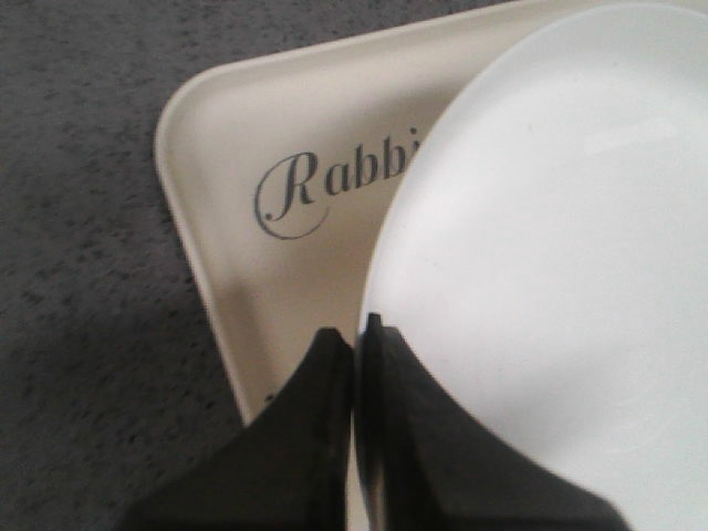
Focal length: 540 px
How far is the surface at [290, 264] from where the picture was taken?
The depth of the surface at [290, 264] is 206 mm.
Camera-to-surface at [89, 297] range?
From where the picture was taken, the surface at [89, 297] is about 185 mm away.
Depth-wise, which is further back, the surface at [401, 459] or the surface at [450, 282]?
Depth comparison of the surface at [401, 459] and the surface at [450, 282]: the farther is the surface at [450, 282].
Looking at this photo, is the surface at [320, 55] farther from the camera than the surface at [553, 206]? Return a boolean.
true
